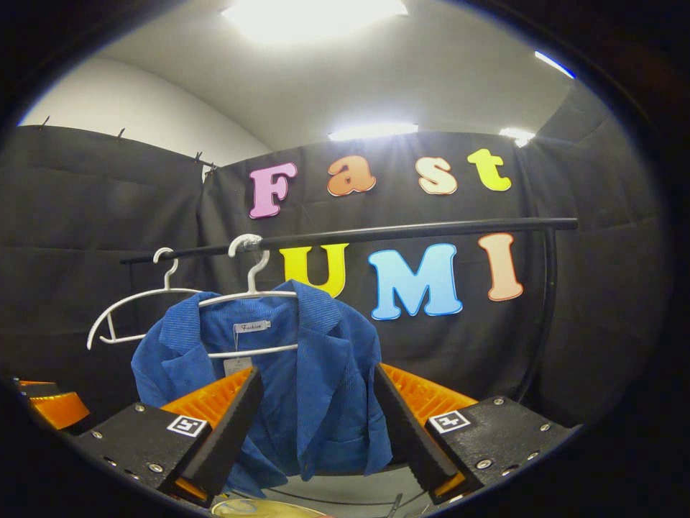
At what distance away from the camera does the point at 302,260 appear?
1.053 m

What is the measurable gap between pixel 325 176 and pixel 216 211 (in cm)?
64.5

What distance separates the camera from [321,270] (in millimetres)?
1027

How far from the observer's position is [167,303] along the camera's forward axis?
0.864 meters

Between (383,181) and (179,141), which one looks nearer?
(383,181)

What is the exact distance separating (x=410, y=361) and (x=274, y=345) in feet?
2.223

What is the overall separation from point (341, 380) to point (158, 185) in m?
1.356

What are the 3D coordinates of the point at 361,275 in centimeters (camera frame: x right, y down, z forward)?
(7.2, 7.6, 96.2)

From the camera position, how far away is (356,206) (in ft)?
3.378

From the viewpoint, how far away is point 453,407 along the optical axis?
0.079m

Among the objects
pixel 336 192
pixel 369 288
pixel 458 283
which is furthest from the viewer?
pixel 336 192

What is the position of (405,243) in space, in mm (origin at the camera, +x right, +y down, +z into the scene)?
(252, -72, 932)

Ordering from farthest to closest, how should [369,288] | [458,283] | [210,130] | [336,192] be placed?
[210,130] > [336,192] > [369,288] > [458,283]

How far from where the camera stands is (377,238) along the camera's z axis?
277mm

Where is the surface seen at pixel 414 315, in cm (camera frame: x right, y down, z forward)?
(27.7, 24.7, 85.5)

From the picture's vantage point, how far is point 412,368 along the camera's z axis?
0.798 meters

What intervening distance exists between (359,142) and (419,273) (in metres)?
0.802

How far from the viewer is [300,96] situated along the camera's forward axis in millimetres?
1739

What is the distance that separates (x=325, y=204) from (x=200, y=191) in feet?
2.681

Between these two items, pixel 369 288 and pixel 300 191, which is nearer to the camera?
pixel 369 288

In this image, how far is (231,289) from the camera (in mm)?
1015

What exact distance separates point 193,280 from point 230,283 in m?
0.231

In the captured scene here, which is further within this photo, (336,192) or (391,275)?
(336,192)
